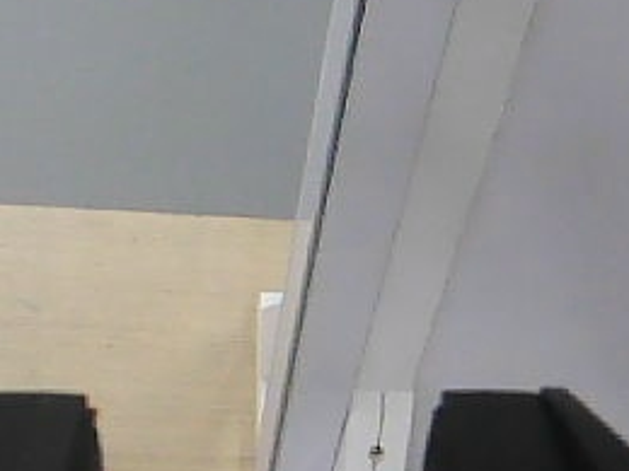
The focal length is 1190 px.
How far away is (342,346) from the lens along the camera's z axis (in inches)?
23.35

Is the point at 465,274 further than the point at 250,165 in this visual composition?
No

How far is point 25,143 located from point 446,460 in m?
1.451

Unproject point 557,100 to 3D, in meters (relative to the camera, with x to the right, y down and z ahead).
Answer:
(0.098, -0.055, 0.486)

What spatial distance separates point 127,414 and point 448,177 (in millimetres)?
816

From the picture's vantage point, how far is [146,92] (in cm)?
159.2

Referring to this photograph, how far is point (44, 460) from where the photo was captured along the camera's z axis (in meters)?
0.105

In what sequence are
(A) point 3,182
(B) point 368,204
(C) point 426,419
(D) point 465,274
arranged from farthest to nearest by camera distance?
(A) point 3,182, (C) point 426,419, (D) point 465,274, (B) point 368,204

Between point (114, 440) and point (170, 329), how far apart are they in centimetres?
14.6

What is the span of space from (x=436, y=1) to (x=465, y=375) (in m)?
0.243

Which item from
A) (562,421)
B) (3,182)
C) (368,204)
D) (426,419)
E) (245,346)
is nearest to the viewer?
(562,421)

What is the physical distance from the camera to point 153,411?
1266 millimetres

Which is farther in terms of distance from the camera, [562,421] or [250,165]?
[250,165]

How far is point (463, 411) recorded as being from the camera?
115 millimetres

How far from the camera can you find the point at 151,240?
55.82 inches

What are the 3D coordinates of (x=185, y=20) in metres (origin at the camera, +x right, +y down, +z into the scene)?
(-0.184, -0.308, 1.695)

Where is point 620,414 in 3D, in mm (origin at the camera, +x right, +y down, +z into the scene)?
(161, 93, 652)

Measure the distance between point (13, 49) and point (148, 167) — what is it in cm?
28.7

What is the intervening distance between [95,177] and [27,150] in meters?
0.097

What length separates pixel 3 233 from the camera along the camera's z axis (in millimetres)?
1401

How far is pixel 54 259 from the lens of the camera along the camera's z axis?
1383mm

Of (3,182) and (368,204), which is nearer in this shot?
(368,204)

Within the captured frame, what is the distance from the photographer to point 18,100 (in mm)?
1554
